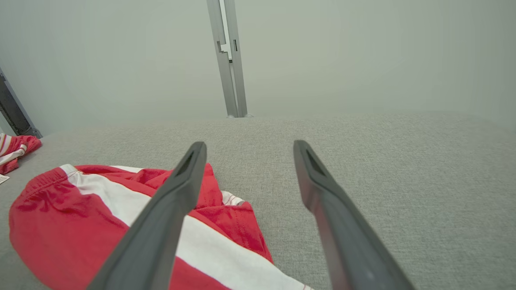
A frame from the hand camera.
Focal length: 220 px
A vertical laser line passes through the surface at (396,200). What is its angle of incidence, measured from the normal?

about 0 degrees

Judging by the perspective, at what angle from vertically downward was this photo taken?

about 57 degrees

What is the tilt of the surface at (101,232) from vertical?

about 78 degrees

